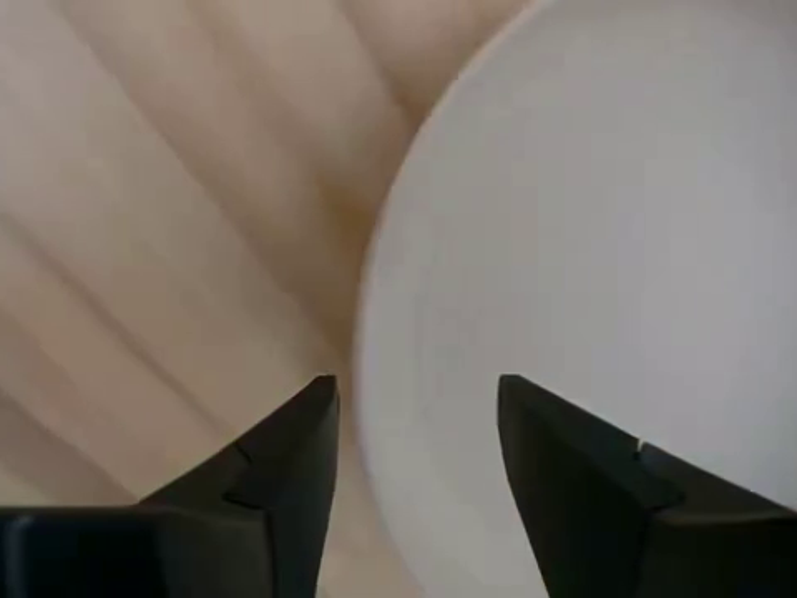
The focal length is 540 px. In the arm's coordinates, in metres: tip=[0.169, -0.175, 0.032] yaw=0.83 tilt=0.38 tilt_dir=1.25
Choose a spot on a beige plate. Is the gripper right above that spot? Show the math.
Beige plate: pixel (645, 249)
Going straight down, the gripper lands at: (345, 323)
Offset right in the picture ~ 0.101 m
Offset up in the picture ~ 0.021 m
Picture right, in the arm's axes = (cos(yaw), sin(yaw)) = (cos(0.83), sin(0.83)) = (0.675, 0.738)
Picture up, in the arm's axes = (-sin(yaw), cos(yaw)) = (-0.738, 0.675)
Move = offset right * picture right + offset up * picture up = 0.101 * (0.675, 0.738) + 0.021 * (-0.738, 0.675) = (0.053, 0.089) m
Goal = tip + move = (0.169, -0.175) + (0.053, 0.089) = (0.222, -0.086) m
Length of the move = sqrt(0.053**2 + 0.089**2) = 0.104 m
Lined up (within 0.02 m)? 0.104 >= 0.02, so no
